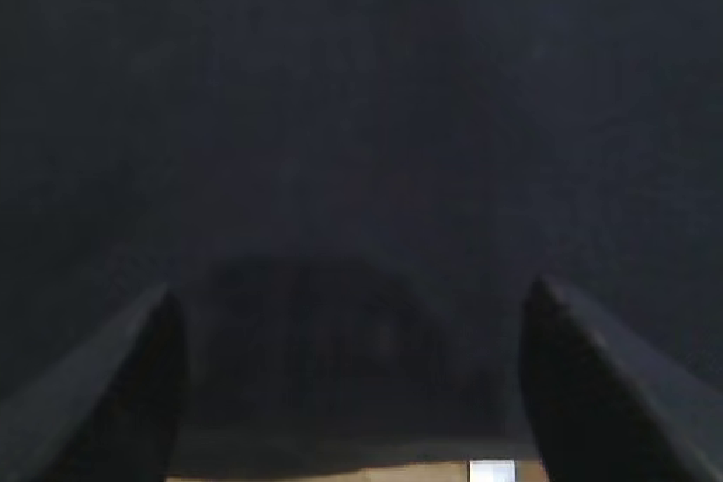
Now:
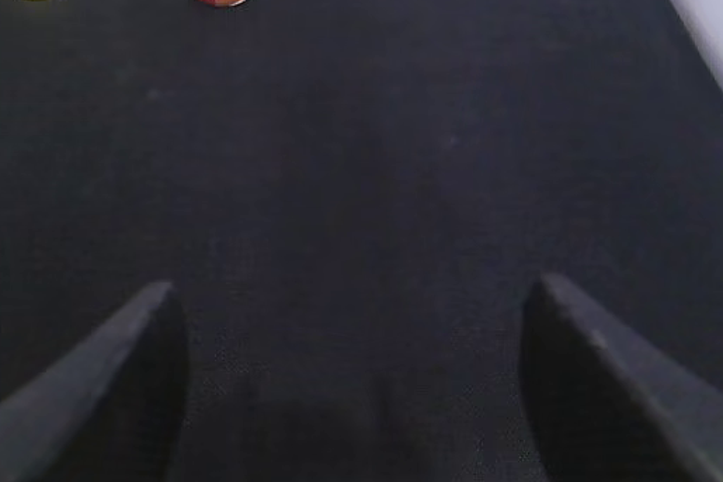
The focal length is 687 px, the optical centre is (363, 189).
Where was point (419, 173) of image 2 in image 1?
[498, 93]
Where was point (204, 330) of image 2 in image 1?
[256, 237]
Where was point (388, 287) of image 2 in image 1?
[450, 215]
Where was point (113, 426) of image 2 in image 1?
on the gripper
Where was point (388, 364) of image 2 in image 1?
[441, 296]
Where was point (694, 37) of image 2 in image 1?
out of view
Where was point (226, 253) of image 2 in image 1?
[285, 158]
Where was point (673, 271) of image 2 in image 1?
out of view
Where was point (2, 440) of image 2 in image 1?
on the gripper
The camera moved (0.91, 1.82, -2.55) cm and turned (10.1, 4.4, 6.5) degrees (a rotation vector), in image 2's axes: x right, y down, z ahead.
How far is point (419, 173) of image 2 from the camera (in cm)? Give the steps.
Match in image 1: (498, 93)
Lens distortion: small
Without the rotation = (498, 93) rotated by (-10.1, -4.4, -6.5) degrees = (438, 204)
Shift in y = 204 - 173 = 31 px
Pixels from centre = 204 - 189 = 15 px
Depth = (focal length × move down - pixels from centre × move ahead) / shift = (687 × 1.82 - 15 × (-2.55)) / 31 = (1250.34 - (-38.25)) / 31 = 1288.59 / 31 = 41.6 cm
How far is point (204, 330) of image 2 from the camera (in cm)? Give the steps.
Match in image 1: (256, 237)
Lens distortion: small
Without the rotation = (256, 237) rotated by (-10.1, -4.4, -6.5) degrees = (211, 379)
Shift in y = 379 - 330 = 49 px
Pixels from centre = 379 - 189 = 190 px
Depth = (focal length × move down - pixels from centre × move ahead) / shift = (687 × 1.82 - 190 × (-2.55)) / 49 = (1250.34 - (-484.5)) / 49 = 1734.84 / 49 = 35.4 cm
